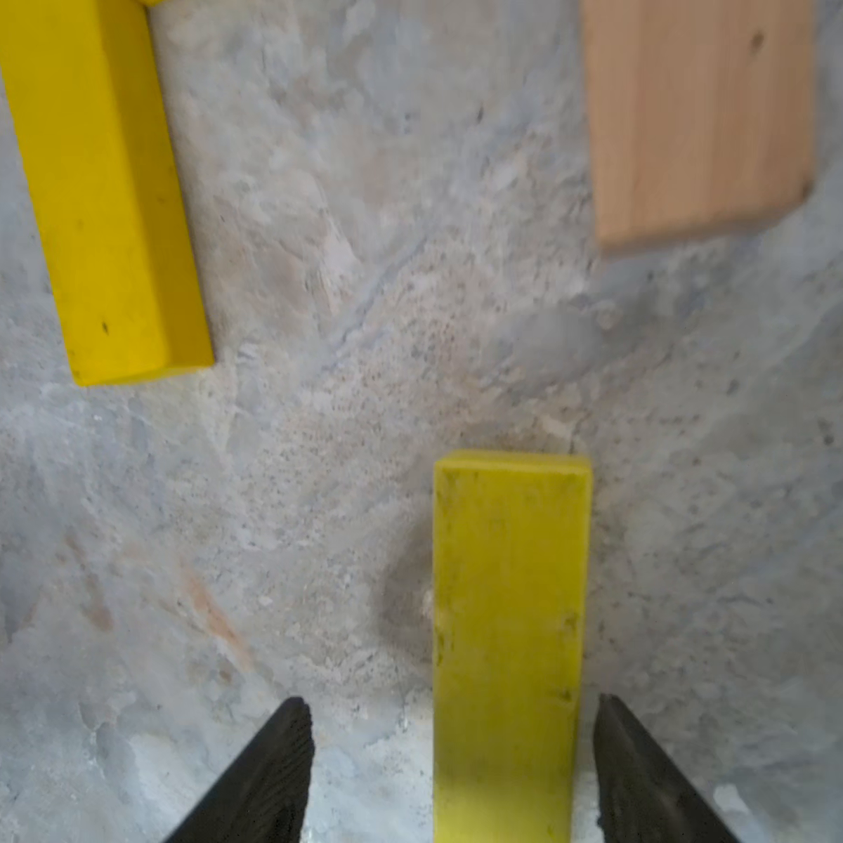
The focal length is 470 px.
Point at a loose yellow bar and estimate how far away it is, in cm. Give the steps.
Position in the image: (511, 621)
Edges: (433, 646), (583, 648)
Apparent span = sqrt((583 - 433)^2 + (648 - 646)^2) = 150 px
Actual span ≈ 2.8 cm
Depth = focal length * actual span / apparent span = 470 * 2.8 / 150 = 8.8 cm
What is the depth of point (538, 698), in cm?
9.0
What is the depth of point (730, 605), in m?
0.094
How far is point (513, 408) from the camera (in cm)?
10.0
